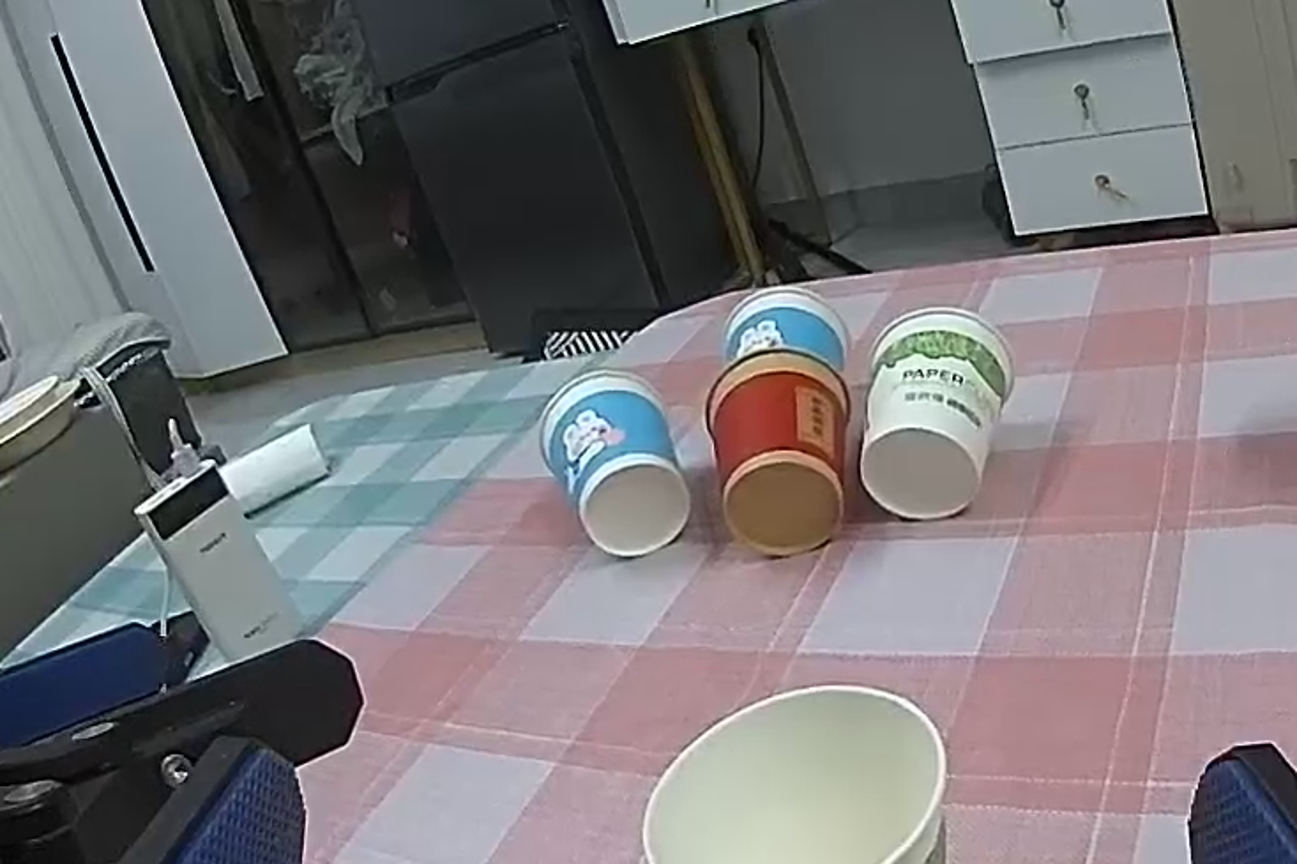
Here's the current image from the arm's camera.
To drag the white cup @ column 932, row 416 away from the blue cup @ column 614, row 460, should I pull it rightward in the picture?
yes

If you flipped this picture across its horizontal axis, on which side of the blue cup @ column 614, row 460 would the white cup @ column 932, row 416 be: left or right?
right

